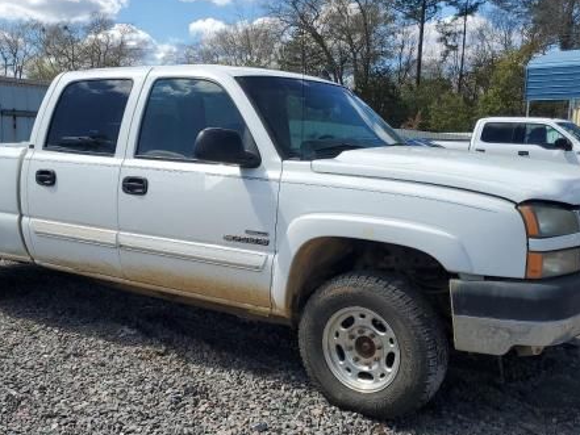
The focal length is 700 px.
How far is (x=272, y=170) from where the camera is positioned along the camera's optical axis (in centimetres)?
413

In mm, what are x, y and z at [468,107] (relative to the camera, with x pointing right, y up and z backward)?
(10028, 6183, -40396)

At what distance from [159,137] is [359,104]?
1509mm

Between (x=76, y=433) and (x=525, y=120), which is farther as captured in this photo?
(x=525, y=120)

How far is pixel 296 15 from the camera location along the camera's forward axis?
45.3 meters

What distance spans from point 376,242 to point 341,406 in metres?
0.96

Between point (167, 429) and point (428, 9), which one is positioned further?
point (428, 9)

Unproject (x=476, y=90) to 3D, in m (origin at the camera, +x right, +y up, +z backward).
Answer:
(11.39, 7.77, -44.05)

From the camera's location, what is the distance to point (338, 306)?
392cm

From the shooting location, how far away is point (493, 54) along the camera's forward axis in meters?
45.8

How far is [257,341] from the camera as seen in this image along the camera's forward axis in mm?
5272

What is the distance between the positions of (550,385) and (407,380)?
1.35m

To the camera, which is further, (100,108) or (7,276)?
(7,276)

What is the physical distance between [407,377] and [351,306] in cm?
48

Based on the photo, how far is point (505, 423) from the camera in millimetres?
3961

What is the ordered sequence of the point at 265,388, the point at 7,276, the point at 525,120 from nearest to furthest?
1. the point at 265,388
2. the point at 7,276
3. the point at 525,120

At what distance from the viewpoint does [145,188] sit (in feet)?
15.0

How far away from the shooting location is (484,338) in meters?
3.56

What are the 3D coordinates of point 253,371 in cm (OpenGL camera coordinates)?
(-25, -103, -463)

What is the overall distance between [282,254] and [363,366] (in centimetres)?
79

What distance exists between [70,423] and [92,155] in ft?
6.56

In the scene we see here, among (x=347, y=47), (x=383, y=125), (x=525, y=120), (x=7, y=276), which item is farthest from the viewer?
(x=347, y=47)

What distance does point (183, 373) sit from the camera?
4.53 metres
